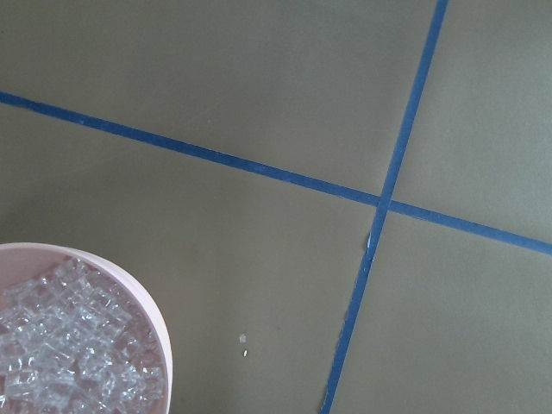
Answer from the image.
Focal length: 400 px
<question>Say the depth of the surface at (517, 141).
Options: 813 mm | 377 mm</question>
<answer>377 mm</answer>
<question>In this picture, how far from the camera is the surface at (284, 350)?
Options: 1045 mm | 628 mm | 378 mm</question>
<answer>378 mm</answer>
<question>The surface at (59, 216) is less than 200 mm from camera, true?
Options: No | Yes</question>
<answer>No</answer>
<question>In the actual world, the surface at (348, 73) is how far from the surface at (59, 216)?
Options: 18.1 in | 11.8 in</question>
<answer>11.8 in</answer>
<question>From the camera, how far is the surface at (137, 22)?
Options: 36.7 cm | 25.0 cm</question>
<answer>36.7 cm</answer>
